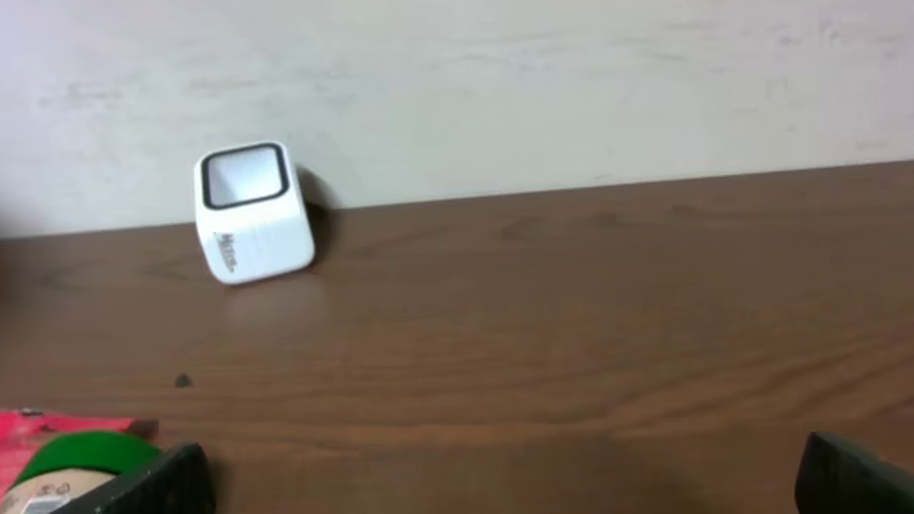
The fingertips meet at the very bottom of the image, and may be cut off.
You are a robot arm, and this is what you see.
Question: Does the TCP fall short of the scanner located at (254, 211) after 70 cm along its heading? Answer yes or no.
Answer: No.

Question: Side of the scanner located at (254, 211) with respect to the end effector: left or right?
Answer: I'd say left.

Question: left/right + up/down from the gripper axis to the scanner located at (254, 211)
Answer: Move the gripper 20.0 cm left and 7.4 cm down.

